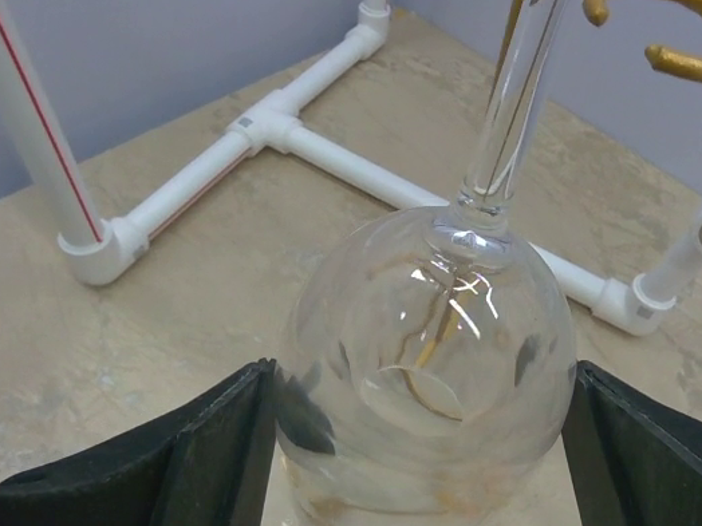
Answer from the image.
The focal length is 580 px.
The camera depth at the spot at (353, 178) is 50.3 cm.
From the lens, the spot at (654, 157) is about 55.9 cm away.
The spot at (20, 228) lies at roughly 47.7 cm from the camera.
The spot at (564, 188) appears at a camera distance of 53.3 cm.
The picture puts the spot at (265, 70) at a depth of 62.9 cm.
